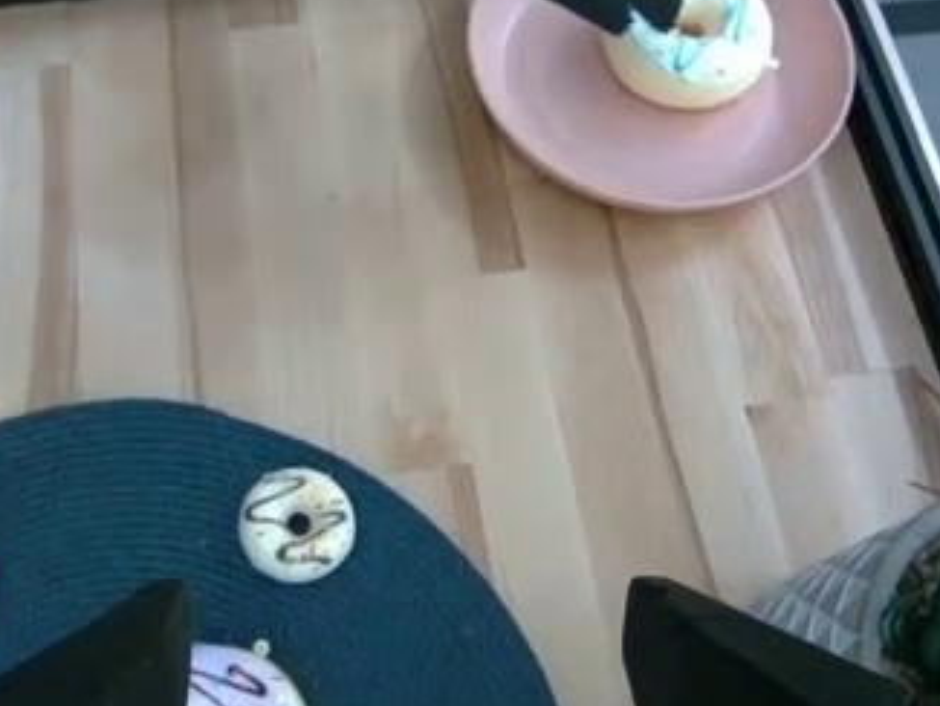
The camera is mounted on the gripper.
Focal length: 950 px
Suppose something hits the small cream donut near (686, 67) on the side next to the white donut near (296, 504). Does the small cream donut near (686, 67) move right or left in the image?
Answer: Right.
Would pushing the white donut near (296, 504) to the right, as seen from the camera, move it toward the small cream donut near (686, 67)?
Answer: Yes.
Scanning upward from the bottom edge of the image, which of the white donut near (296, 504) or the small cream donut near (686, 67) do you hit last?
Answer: The small cream donut.
